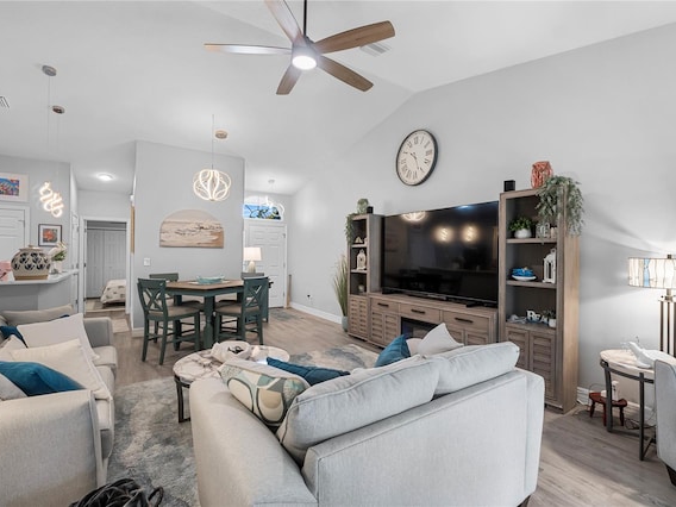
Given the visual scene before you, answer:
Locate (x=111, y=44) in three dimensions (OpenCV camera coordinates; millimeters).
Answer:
(-2269, -2099, 3494)

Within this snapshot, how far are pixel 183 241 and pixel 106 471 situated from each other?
4.02 meters

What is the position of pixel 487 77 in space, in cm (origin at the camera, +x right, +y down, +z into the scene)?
(170, -199, 374)

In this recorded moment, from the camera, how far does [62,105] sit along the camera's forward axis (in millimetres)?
4349

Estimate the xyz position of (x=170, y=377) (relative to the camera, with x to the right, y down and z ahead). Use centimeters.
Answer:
(-167, 125, 346)

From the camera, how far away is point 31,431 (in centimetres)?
138

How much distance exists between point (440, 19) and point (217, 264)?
4695 mm

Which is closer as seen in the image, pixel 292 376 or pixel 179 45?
pixel 292 376

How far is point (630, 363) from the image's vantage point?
218cm

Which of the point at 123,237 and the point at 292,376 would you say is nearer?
the point at 292,376

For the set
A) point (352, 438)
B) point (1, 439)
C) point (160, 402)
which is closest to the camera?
point (352, 438)

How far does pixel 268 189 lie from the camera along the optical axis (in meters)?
7.50

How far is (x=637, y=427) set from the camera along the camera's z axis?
242 centimetres

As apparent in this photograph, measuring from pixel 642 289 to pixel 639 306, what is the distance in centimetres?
14

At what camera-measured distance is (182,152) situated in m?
5.50

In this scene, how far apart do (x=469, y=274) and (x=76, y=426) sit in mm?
3410

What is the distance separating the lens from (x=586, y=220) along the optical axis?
9.70ft

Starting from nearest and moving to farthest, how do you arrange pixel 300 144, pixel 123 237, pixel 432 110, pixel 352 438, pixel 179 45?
1. pixel 352 438
2. pixel 179 45
3. pixel 432 110
4. pixel 300 144
5. pixel 123 237

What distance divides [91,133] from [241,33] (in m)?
3.02

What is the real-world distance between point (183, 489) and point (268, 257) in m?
5.92

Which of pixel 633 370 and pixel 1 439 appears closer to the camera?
pixel 1 439

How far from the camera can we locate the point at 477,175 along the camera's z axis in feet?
12.7

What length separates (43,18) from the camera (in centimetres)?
315
